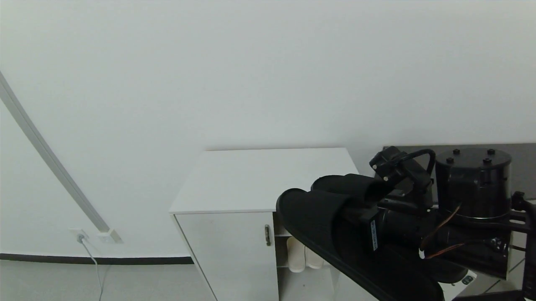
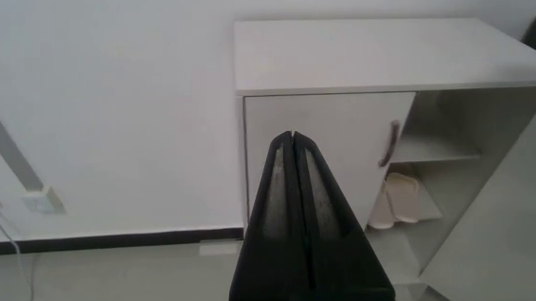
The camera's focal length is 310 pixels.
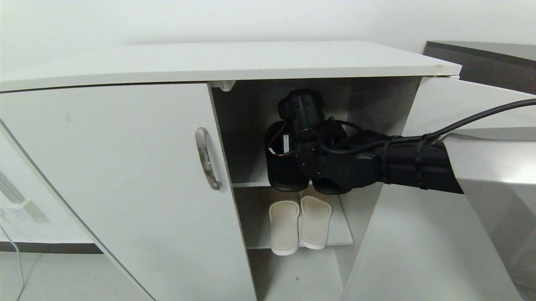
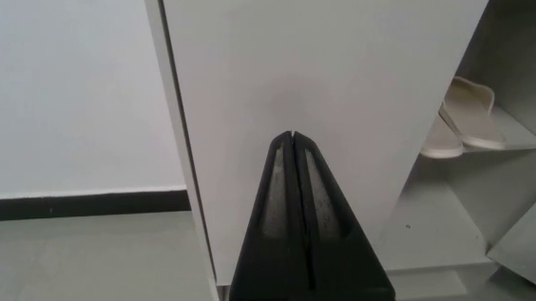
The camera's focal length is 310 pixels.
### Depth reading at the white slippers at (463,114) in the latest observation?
Maybe 44.2cm.

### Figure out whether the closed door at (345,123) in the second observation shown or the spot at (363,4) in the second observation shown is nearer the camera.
That would be the closed door at (345,123) in the second observation shown.

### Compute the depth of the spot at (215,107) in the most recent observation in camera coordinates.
24.4cm, roughly.

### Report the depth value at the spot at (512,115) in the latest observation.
The camera is 46.6cm from the spot at (512,115) in the latest observation.

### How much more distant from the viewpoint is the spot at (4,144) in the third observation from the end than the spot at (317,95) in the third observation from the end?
The gap is 30.8cm.

